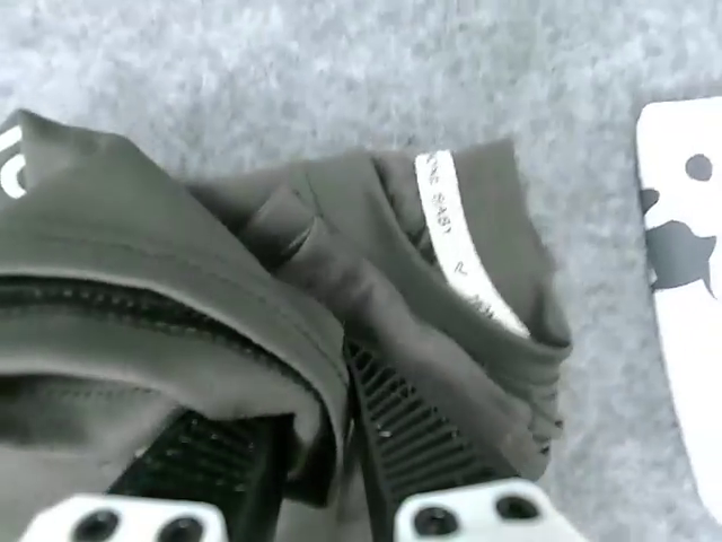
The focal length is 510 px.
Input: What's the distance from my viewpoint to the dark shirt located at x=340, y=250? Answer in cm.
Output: roughly 13.2 cm
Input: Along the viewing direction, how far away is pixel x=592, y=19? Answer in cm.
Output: roughly 16.6 cm
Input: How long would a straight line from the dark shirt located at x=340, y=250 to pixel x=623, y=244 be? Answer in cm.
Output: roughly 9.4 cm
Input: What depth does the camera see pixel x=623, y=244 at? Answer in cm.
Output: roughly 16.3 cm
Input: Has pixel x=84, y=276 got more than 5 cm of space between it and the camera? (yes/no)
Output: yes
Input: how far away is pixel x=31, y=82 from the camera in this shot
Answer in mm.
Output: roughly 150 mm
